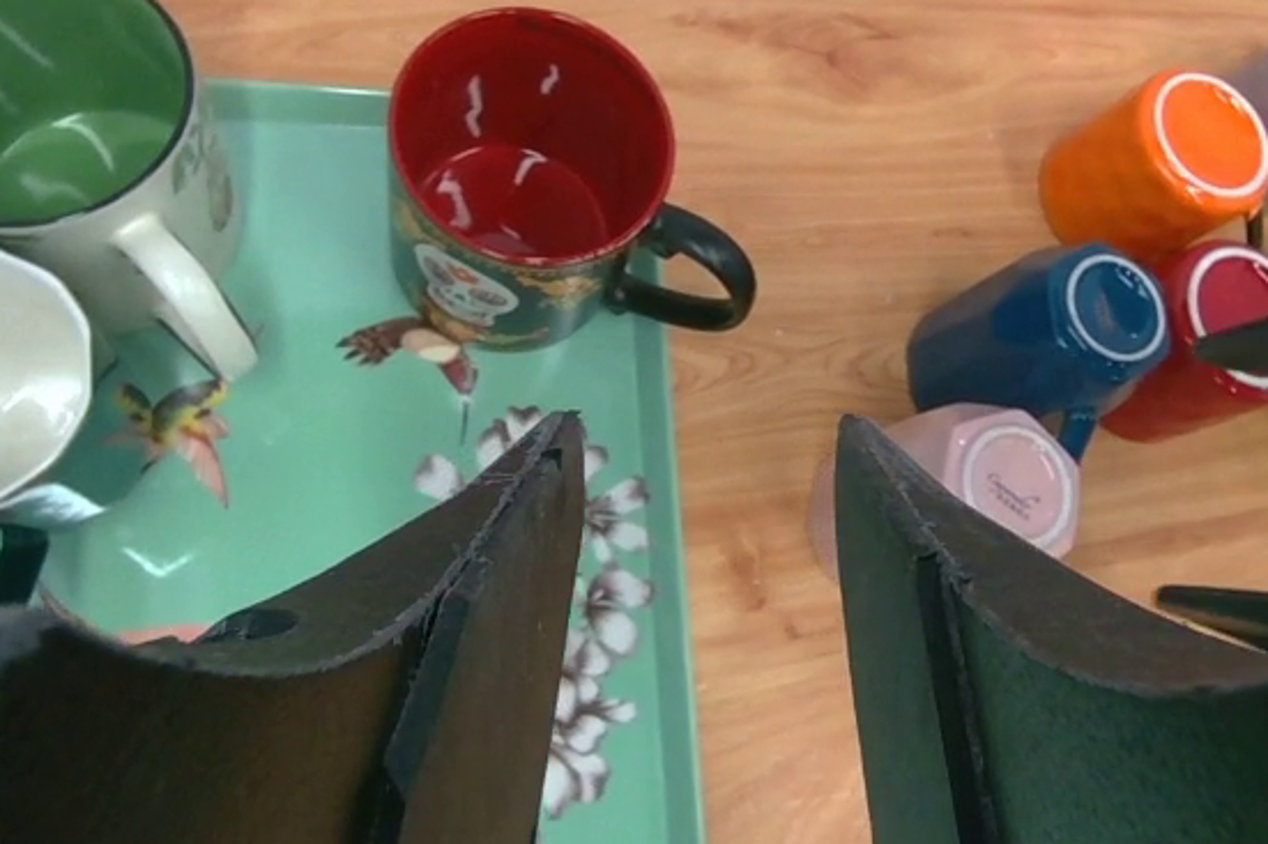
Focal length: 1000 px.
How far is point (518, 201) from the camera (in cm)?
45.7
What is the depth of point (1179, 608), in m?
0.312
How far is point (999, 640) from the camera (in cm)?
6.9
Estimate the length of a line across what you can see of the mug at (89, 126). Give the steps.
Physical span ≈ 9.7 cm
Opposite edges: (15, 251), (160, 8)
Apparent span = sqrt((160 - 15)^2 + (251 - 8)^2) = 283 px
